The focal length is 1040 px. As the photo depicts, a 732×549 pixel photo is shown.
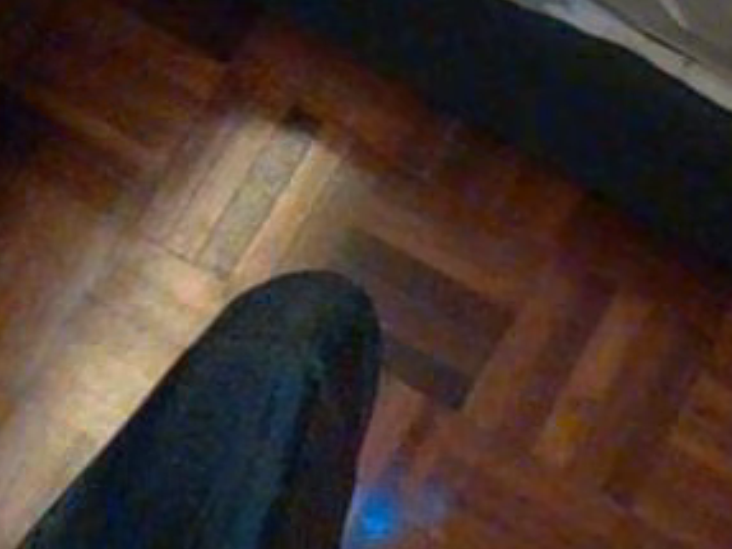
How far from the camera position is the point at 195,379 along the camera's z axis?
0.076m

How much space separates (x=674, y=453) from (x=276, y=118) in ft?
1.163

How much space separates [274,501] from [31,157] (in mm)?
687

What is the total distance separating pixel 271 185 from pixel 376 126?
8.2 centimetres

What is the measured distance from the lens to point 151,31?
715mm

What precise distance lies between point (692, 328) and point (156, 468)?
0.655 metres

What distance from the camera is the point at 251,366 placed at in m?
0.076

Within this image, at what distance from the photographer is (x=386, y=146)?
699 millimetres

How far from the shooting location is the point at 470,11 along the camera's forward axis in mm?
489

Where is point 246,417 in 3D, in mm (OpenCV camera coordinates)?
(-8, 10, 71)

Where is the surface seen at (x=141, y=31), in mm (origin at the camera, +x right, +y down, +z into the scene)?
(-152, -166, 716)

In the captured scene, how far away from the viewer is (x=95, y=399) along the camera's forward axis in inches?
27.03

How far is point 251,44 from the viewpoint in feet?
2.330

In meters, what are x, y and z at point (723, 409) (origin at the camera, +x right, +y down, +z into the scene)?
(0.244, 0.094, 0.669)

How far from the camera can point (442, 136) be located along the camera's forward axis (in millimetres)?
697

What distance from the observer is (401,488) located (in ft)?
2.196

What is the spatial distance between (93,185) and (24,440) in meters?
0.171

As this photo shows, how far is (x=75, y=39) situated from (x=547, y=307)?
1.215ft
